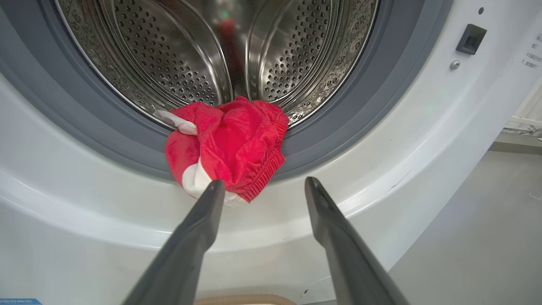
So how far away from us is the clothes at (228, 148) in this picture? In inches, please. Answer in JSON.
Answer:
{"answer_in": 6.8}
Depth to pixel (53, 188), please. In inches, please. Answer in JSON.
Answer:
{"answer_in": 6.4}
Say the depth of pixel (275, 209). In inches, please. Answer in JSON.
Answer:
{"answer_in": 8.7}
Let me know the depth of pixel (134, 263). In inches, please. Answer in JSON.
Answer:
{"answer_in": 8.2}
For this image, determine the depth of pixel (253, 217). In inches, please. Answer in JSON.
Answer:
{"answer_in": 8.7}
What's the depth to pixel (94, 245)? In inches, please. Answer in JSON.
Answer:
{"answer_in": 7.2}
